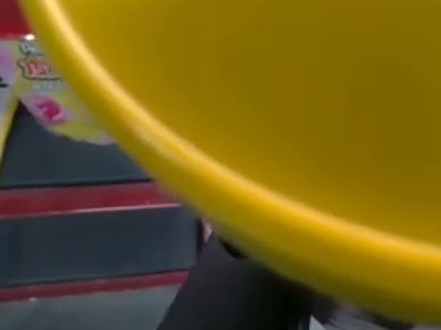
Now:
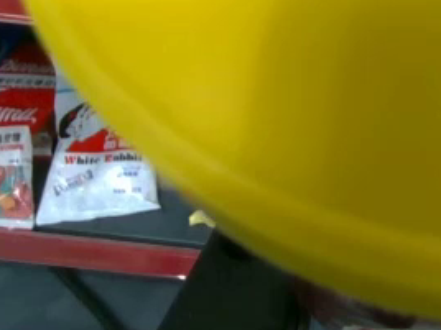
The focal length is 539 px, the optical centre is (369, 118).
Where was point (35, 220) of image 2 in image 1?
out of view
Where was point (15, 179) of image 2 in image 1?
out of view
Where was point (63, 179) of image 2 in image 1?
out of view
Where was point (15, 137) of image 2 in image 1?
out of view
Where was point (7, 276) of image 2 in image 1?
out of view
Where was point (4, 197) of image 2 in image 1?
out of view
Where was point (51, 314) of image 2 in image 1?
out of view
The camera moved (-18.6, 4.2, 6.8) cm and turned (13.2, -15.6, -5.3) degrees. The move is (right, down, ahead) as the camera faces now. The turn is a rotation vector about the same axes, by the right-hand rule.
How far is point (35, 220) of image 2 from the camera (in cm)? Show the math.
Same point in image 1: out of view, so can't triangulate
Estimated depth ≈ 62.1 cm
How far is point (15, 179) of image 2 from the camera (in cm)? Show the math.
Same point in image 1: out of view, so can't triangulate
Estimated depth ≈ 62.7 cm
